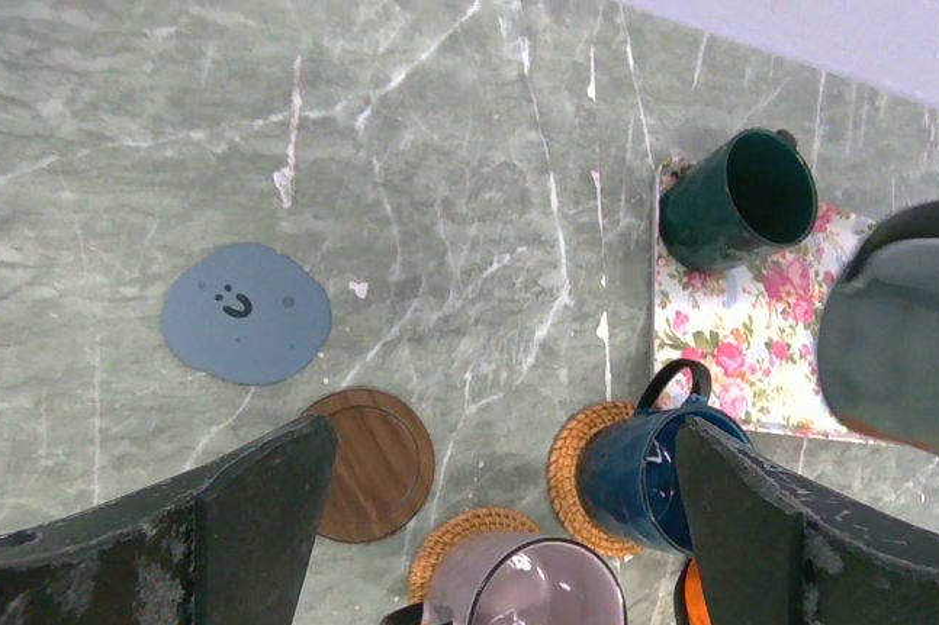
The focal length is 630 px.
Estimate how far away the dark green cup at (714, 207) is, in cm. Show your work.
Real span ≈ 11.4 cm
Edge pixels: (661, 227), (810, 172)
Span in pixels = √((810 − 661)² + (227 − 172)²) = 159 px
Depth = focal length × real span ÷ span in pixels = 630 × 11.4 ÷ 159 = 45.2 cm
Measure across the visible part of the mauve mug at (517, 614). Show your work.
Real span ≈ 12.4 cm
Edge pixels: (389, 614), (626, 614)
Span in pixels = 626 − 389 = 237 px
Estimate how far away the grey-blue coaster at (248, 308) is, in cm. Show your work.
Real span ≈ 8.6 cm
Edge pixels: (178, 279), (316, 353)
Span in pixels = √((316 − 178)² + (353 − 279)²) = 157 px
Depth = focal length × real span ÷ span in pixels = 630 × 8.6 ÷ 157 = 34.5 cm
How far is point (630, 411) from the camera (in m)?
0.46
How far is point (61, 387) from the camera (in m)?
0.32
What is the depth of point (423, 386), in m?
0.40
